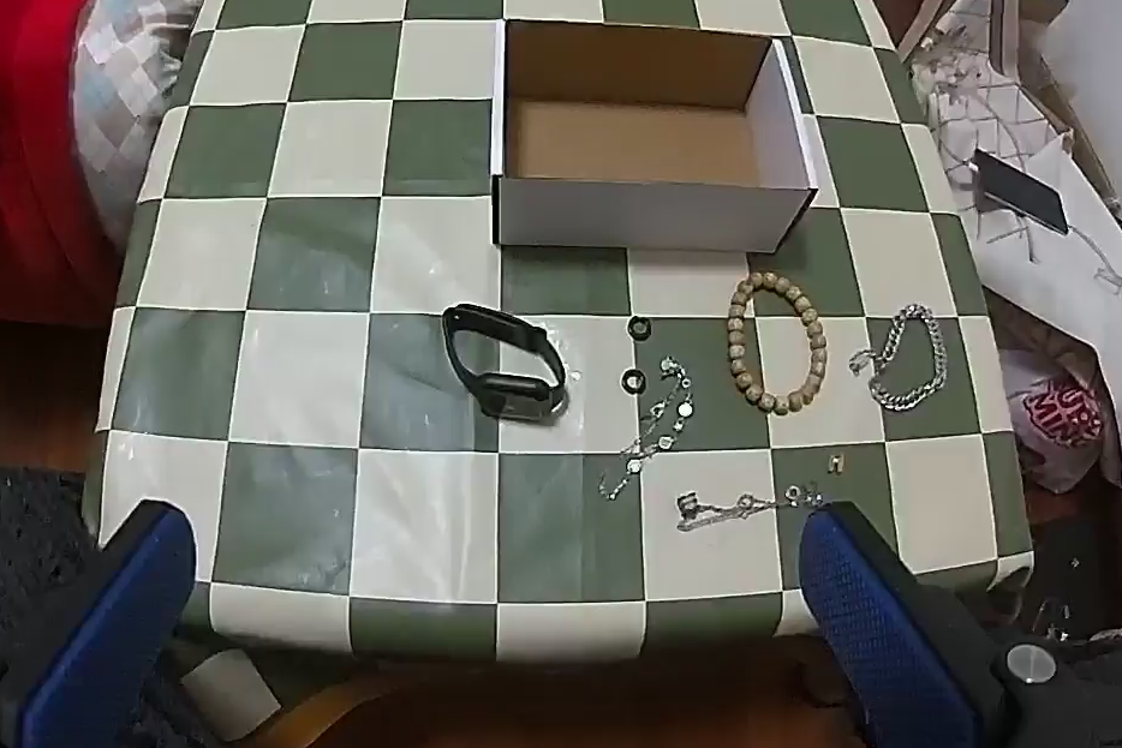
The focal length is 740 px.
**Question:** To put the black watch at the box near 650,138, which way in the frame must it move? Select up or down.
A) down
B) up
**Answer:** B

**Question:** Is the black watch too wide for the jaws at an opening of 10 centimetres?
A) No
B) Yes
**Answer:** A

